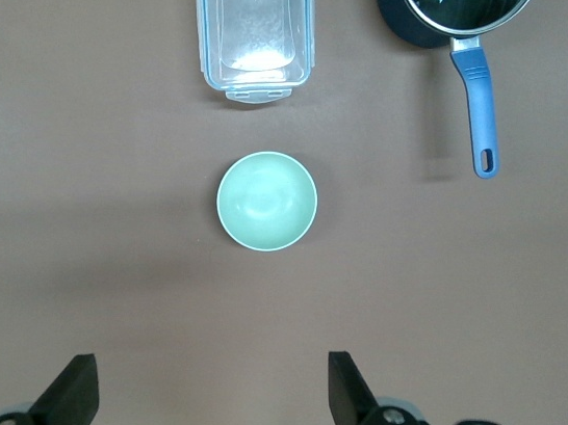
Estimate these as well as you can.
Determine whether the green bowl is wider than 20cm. No.
